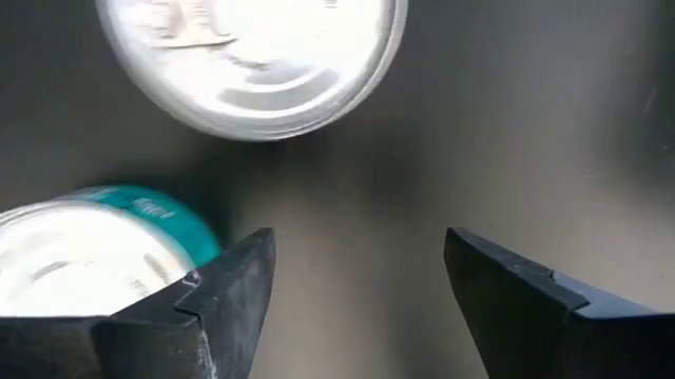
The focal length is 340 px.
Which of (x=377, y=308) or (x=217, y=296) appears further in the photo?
(x=377, y=308)

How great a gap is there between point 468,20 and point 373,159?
0.069 meters

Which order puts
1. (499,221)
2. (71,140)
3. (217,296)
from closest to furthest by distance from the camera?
(217,296) < (71,140) < (499,221)

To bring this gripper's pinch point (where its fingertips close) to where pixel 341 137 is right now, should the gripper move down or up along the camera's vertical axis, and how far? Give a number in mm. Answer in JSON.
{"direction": "up", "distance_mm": 40}

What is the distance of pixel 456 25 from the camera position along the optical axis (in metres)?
0.140

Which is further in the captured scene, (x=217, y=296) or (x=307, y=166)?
(x=307, y=166)

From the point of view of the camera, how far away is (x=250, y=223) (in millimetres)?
146

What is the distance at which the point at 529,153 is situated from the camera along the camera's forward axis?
15.5 centimetres

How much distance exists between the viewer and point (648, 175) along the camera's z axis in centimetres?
16.4

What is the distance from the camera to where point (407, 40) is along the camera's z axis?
0.455 feet

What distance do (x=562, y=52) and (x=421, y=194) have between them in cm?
8.7

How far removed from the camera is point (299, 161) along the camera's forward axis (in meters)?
0.143

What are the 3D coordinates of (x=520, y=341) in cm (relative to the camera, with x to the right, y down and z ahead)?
(3.8, 3.2, 7.1)

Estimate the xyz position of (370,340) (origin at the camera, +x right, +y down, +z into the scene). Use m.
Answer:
(0.016, 0.072, 0.164)

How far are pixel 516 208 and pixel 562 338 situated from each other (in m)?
0.110

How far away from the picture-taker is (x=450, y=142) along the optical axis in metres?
0.149

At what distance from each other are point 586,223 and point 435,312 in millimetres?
86

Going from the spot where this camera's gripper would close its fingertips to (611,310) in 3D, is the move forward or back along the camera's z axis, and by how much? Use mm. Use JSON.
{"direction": "back", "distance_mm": 50}

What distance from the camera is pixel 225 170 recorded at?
0.140 m

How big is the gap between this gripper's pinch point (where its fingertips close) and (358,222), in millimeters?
42

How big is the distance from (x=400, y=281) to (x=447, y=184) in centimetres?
5.0

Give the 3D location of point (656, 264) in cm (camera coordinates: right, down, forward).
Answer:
(16.4, 3.9, 17.5)

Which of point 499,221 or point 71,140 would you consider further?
point 499,221

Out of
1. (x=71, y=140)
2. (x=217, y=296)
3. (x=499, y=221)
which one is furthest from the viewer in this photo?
(x=499, y=221)

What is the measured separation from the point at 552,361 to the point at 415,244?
0.095 m

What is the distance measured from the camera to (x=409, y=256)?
157 mm

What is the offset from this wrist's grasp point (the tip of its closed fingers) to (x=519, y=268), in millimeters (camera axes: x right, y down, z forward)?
(30, -1, -33)
